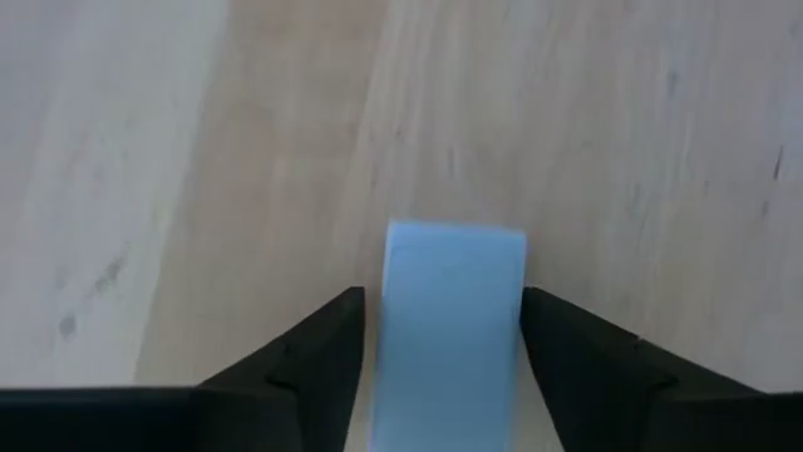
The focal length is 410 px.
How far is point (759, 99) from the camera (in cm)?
10.9
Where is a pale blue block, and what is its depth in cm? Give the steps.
Pixel: (453, 283)
Edge pixels: (379, 335), (514, 346)
Apparent size = √((514 - 379)² + (346 - 335)²) = 135 px
Actual size ≈ 3.2 cm
Depth = focal length · actual size / apparent size = 410 · 3.2 / 135 = 9.7 cm
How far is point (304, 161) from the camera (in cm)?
11.5
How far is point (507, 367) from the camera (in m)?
0.097
